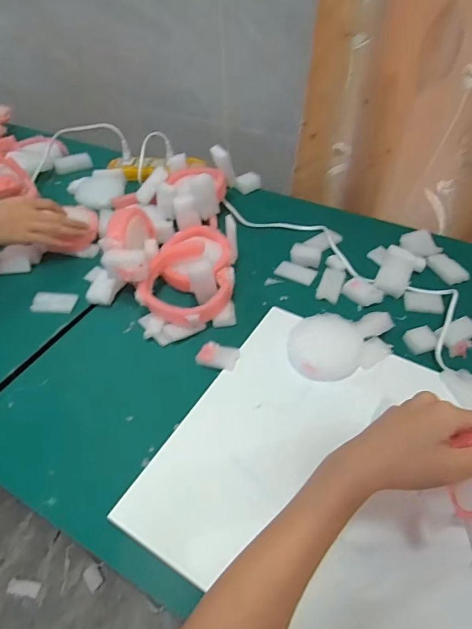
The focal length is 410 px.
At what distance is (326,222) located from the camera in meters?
0.655

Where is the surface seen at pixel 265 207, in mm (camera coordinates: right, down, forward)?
(49, -179, 694)

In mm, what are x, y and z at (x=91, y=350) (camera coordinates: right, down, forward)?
(-173, 43, 495)

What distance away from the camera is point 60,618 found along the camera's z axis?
3.033 feet

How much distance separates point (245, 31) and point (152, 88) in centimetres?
24.2

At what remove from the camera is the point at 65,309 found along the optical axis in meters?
0.540

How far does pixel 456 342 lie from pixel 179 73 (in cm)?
72.3

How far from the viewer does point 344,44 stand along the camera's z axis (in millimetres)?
606

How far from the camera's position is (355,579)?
1.068ft

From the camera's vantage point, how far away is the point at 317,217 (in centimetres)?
66.6

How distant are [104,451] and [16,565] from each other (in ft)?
2.813

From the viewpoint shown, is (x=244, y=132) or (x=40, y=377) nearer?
(x=40, y=377)

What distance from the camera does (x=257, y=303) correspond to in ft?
1.781

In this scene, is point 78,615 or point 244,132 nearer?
point 244,132

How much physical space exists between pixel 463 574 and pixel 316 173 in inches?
24.06

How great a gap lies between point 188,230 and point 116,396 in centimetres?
26.1

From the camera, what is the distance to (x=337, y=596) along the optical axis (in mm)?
322

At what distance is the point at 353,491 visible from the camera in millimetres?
286

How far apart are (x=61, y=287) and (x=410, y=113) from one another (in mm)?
533

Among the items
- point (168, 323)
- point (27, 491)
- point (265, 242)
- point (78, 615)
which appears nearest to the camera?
point (27, 491)

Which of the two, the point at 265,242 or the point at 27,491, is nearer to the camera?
the point at 27,491

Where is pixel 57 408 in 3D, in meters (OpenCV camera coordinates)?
(-0.190, 0.100, 0.440)

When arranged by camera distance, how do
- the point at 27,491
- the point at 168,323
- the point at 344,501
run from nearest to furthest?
the point at 344,501 < the point at 27,491 < the point at 168,323
